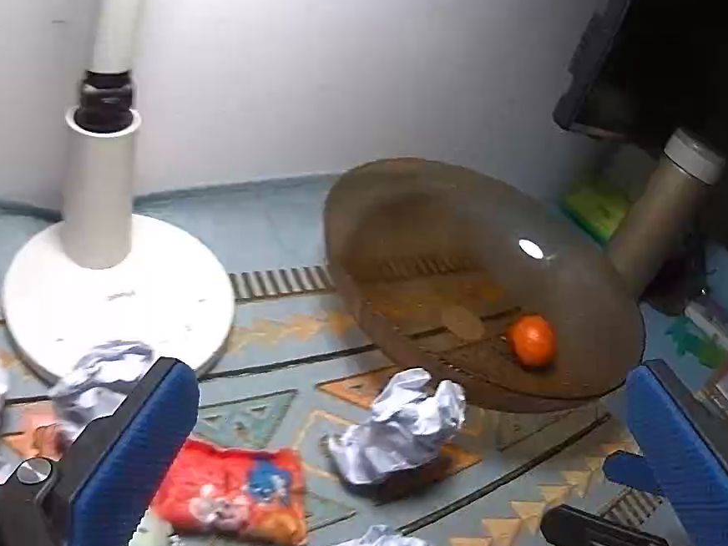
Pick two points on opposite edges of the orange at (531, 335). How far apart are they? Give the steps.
True span ≈ 4.4 cm
Endpoints: (524, 315), (542, 367)
Apparent span = √((542 − 524)² + (367 − 315)²) = 55 px
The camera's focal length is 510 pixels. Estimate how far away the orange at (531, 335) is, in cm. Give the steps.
Depth = focal length × true span / apparent span = 510 × 4.4 / 55 = 40.8 cm
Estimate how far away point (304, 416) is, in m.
0.293
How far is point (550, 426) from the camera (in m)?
0.355
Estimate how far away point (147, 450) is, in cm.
8.0
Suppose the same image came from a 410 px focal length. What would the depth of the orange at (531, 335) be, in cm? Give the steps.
Depth = focal length × true span / apparent span = 410 × 4.4 / 55 = 32.8 cm
